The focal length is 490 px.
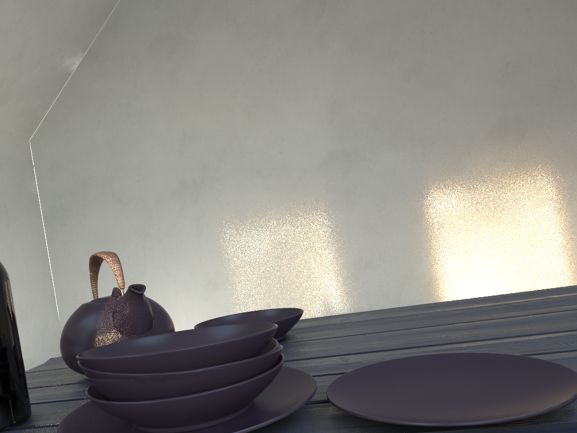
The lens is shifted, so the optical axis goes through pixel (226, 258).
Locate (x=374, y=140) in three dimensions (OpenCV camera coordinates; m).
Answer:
(1.20, -0.95, 3.97)

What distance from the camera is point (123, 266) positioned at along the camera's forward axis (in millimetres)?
4487

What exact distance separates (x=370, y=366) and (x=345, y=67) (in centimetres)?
388

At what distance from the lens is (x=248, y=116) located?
4188 millimetres

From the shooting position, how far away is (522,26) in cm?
371

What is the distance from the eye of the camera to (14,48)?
12.4 feet

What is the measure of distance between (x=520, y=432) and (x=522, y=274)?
391cm

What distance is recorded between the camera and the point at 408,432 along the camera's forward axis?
44 centimetres

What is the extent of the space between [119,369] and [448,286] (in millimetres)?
3884

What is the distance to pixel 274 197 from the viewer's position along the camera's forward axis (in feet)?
13.7

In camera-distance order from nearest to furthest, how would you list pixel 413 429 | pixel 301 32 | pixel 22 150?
pixel 413 429 → pixel 301 32 → pixel 22 150

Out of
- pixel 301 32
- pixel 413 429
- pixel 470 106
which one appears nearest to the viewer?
pixel 413 429

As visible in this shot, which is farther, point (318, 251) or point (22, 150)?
point (22, 150)

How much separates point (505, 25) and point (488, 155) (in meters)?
0.98

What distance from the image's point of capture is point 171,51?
4.32m

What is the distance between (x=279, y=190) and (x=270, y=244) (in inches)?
18.0

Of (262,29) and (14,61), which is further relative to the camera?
(262,29)

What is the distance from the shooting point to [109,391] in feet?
1.63

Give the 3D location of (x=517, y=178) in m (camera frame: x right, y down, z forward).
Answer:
(2.22, -0.61, 3.75)

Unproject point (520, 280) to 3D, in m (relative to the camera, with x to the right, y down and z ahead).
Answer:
(2.24, 0.17, 3.77)

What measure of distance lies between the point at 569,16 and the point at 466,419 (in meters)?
4.43

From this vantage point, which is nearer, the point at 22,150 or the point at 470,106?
the point at 470,106

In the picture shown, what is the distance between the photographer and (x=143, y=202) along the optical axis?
442 centimetres
